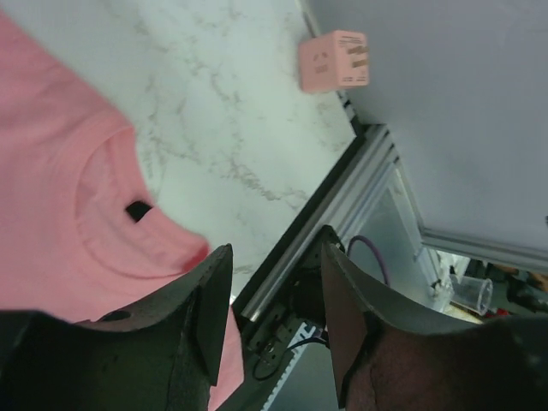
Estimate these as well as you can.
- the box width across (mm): 83
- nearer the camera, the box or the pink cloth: pink cloth
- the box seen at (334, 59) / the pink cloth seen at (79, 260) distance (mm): 324
